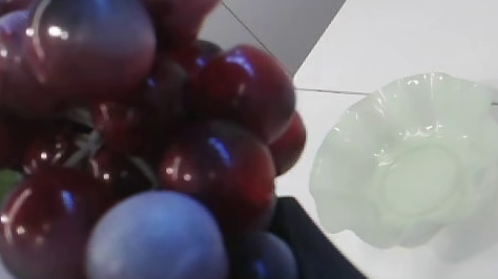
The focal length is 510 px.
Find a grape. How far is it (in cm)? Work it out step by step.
Location: (156, 251)
Edges: (87, 266), (226, 266)
Span in the image = 226 - 87 = 139 px
Actual span ≈ 1.8 cm
Distance = focal length · actual span / span in the image = 510 · 1.8 / 139 = 6.6 cm
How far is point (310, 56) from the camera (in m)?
0.927
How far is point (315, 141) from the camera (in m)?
0.759
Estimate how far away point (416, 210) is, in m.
0.557
